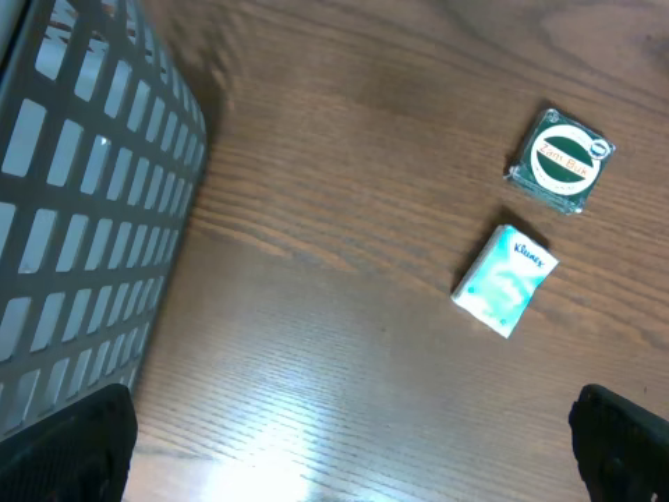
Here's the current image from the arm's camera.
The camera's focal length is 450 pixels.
The side of the image the grey lattice-walled plastic basket at (53,130) must move toward to reach the mint wipes pack is the right.
Taking the grey lattice-walled plastic basket at (53,130) as reference, the dark green round-labelled Zam-Buk tin at (566,152) appears on the right side in the photo.
Vertical direction of the grey lattice-walled plastic basket at (53,130) from the mint wipes pack in the frame: up
Pushing the grey lattice-walled plastic basket at (53,130) to the dark green round-labelled Zam-Buk tin at (566,152) moves it, in depth from the camera, farther
The way the dark green round-labelled Zam-Buk tin at (566,152) must go, vertically in the frame, to land at the mint wipes pack is down.
the depth move for the grey lattice-walled plastic basket at (53,130) to reach the mint wipes pack, relative to the camera, is farther
